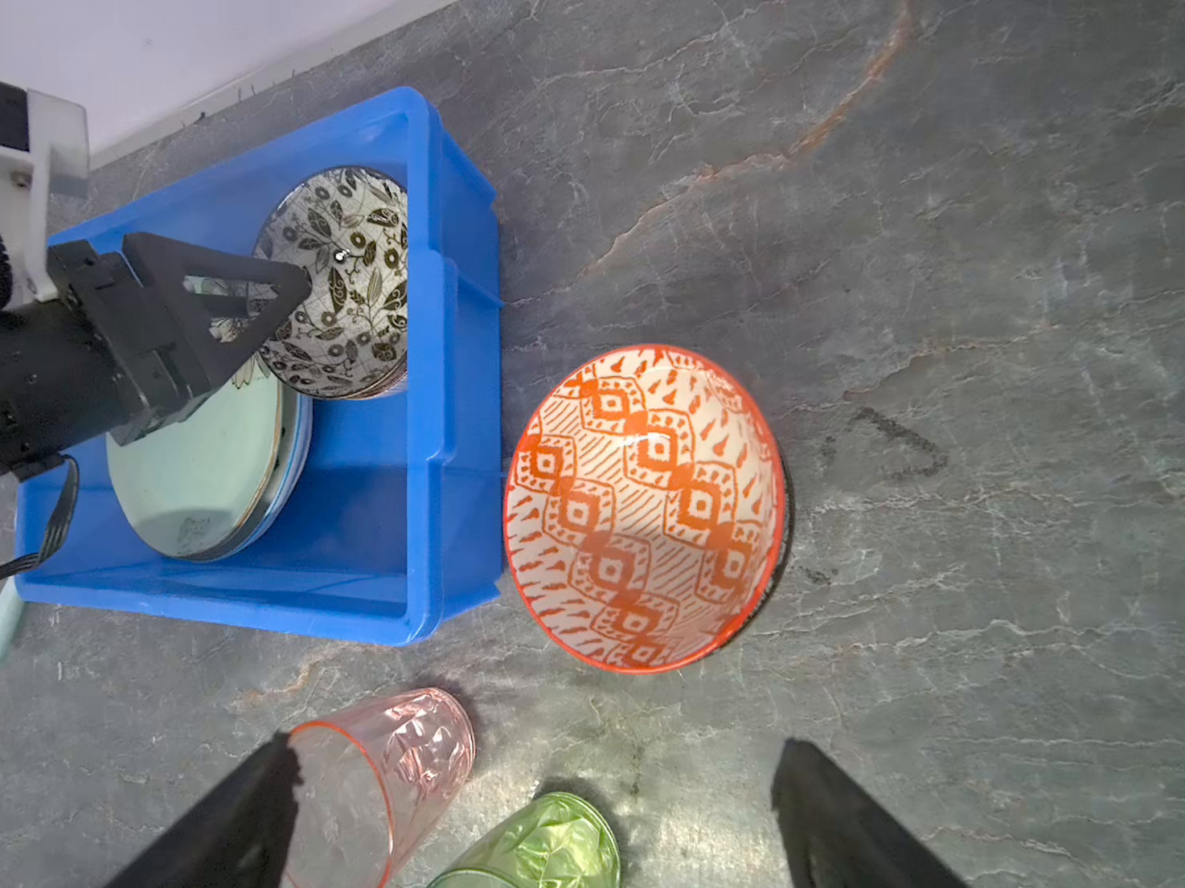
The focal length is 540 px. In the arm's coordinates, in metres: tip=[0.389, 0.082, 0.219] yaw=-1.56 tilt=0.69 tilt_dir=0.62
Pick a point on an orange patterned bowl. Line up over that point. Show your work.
Orange patterned bowl: at (642, 501)
Where the gripper would land: (668, 630)
Error right in the image ~ -0.019 m
Error up in the image ~ 0.046 m
Image right, in the arm's axes = (cos(yaw), sin(yaw)) = (cos(-1.56), sin(-1.56)) = (0.011, -1.000)
Image up, in the arm's axes = (-sin(yaw), cos(yaw)) = (1.000, 0.011)
Move = error right * image right + error up * image up = -0.019 * (0.011, -1.000) + 0.046 * (1.000, 0.011) = (0.046, 0.020) m
Goal = tip + move = (0.389, 0.082) + (0.046, 0.020) = (0.435, 0.102) m
Distance to move = sqrt(0.046**2 + 0.020**2) = 0.050 m
Lined up to begin with (within 0.02 m)? 0.050 >= 0.02, so no
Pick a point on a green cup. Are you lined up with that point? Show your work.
Green cup: at (523, 885)
Where the gripper would land: (668, 630)
Error right in the image ~ -0.061 m
Error up in the image ~ -0.102 m
Image right, in the arm's axes = (cos(yaw), sin(yaw)) = (cos(-1.56), sin(-1.56)) = (0.011, -1.000)
Image up, in the arm's axes = (-sin(yaw), cos(yaw)) = (1.000, 0.011)
Move = error right * image right + error up * image up = -0.061 * (0.011, -1.000) + (-0.102) * (1.000, 0.011) = (-0.103, 0.060) m
Goal = tip + move = (0.389, 0.082) + (-0.103, 0.060) = (0.286, 0.142) m
Distance to move = sqrt((-0.103)**2 + 0.060**2) = 0.119 m
Lined up (within 0.02 m)? 0.119 >= 0.02, so no
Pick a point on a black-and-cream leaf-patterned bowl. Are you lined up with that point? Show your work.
Black-and-cream leaf-patterned bowl: at (338, 284)
Where the gripper would land: (668, 630)
Error right in the image ~ -0.208 m
Error up in the image ~ 0.176 m
Image right, in the arm's axes = (cos(yaw), sin(yaw)) = (cos(-1.56), sin(-1.56)) = (0.011, -1.000)
Image up, in the arm's axes = (-sin(yaw), cos(yaw)) = (1.000, 0.011)
Move = error right * image right + error up * image up = -0.208 * (0.011, -1.000) + 0.176 * (1.000, 0.011) = (0.174, 0.210) m
Goal = tip + move = (0.389, 0.082) + (0.174, 0.210) = (0.563, 0.292) m
Distance to move = sqrt(0.174**2 + 0.210**2) = 0.273 m
Lined up (within 0.02 m)? 0.273 >= 0.02, so no
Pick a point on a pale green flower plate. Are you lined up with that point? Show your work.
Pale green flower plate: at (198, 467)
Where the gripper would land: (668, 630)
Error right in the image ~ -0.350 m
Error up in the image ~ 0.073 m
Image right, in the arm's axes = (cos(yaw), sin(yaw)) = (cos(-1.56), sin(-1.56)) = (0.011, -1.000)
Image up, in the arm's axes = (-sin(yaw), cos(yaw)) = (1.000, 0.011)
Move = error right * image right + error up * image up = -0.350 * (0.011, -1.000) + 0.073 * (1.000, 0.011) = (0.069, 0.351) m
Goal = tip + move = (0.389, 0.082) + (0.069, 0.351) = (0.458, 0.433) m
Distance to move = sqrt(0.069**2 + 0.351**2) = 0.358 m
Lined up (within 0.02 m)? 0.358 >= 0.02, so no
